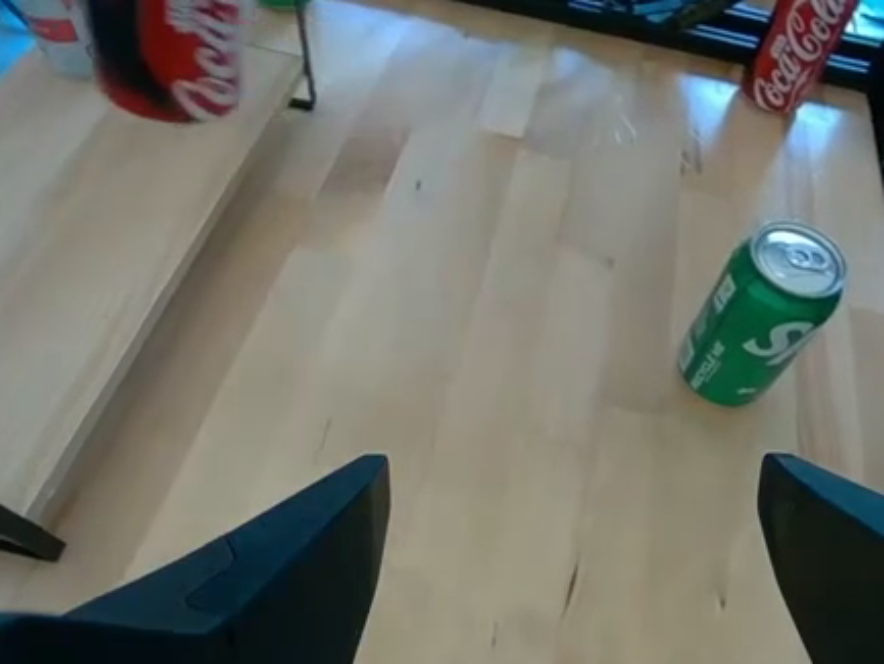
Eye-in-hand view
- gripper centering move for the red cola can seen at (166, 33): left 16.0 centimetres / up 9.5 centimetres
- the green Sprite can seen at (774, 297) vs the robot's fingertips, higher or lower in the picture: higher
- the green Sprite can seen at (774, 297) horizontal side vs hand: right
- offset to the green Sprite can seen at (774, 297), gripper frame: right 13.4 centimetres / down 3.1 centimetres / forward 25.1 centimetres
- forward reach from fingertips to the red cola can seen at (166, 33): 22.2 centimetres
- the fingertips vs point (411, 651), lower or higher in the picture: higher
